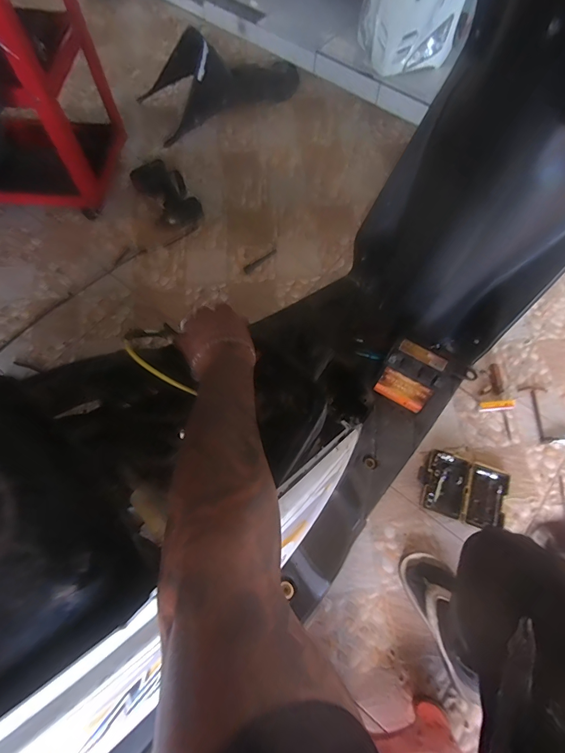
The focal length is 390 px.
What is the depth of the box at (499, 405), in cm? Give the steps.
Edges: (478, 406), (515, 404)
Actual size ≈ 9.6 cm
Size in pixels = √((515 − 478)² + (406 − 404)²) = 37 px
Distance from the camera = focal length × actual size / size in pixels = 390 × 9.6 / 37 = 101.2 cm
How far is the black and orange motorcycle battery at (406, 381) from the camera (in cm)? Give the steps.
Edges: (426, 349), (398, 405)
Actual size ≈ 11.9 cm
Size in pixels = √((426 − 398)² + (405 − 349)²) = 63 px
Distance from the camera = focal length × actual size / size in pixels = 390 × 11.9 / 63 = 73.7 cm
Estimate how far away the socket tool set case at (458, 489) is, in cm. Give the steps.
Edges: (419, 474), (503, 504)
Actual size ≈ 21.6 cm
Size in pixels = √((503 − 419)² + (504 − 474)²) = 89 px
Distance from the camera = focal length × actual size / size in pixels = 390 × 21.6 / 89 = 94.7 cm
